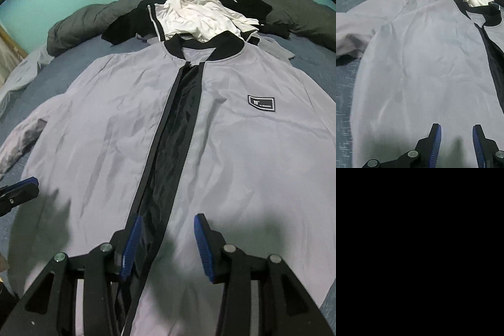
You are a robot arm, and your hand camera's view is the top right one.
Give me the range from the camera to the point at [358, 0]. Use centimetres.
Approximately 29.9 cm.

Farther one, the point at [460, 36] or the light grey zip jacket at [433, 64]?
The point at [460, 36] is deeper.

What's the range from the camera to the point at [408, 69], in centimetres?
The depth is 18.9 cm.

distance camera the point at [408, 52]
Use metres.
It's 0.203 m away.

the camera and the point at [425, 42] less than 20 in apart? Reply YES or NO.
YES

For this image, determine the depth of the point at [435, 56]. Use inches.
8.6 in from the camera.

